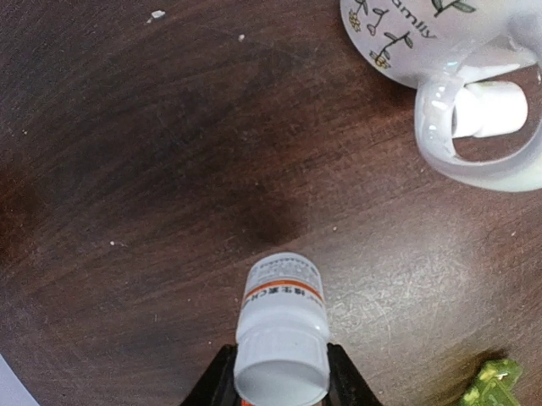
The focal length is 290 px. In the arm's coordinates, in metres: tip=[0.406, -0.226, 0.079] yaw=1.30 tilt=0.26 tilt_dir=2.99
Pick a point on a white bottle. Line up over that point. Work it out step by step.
White bottle: pixel (281, 368)
Spot straight below the gripper: (282, 358)
Gap right in the picture ≈ 0.000 m
Gap up in the picture ≈ 0.009 m (measured parallel to the ground, though from here the point appears below the landing spot)
Picture right, in the arm's axes = (cos(yaw), sin(yaw)) = (cos(1.30), sin(1.30)) = (0.267, 0.964)
Picture up, in the arm's axes = (-sin(yaw), cos(yaw)) = (-0.964, 0.267)
Move = gap right * picture right + gap up * picture up = 0.000 * (0.267, 0.964) + 0.009 * (-0.964, 0.267) = (-0.009, 0.002) m
New position = tip + move = (0.406, -0.226) + (-0.009, 0.002) = (0.397, -0.224) m
Length of the move = sqrt((-0.009)^2 + 0.002^2) = 0.009 m
Already lined up (within 0.02 m)? 0.009 < 0.02, so yes
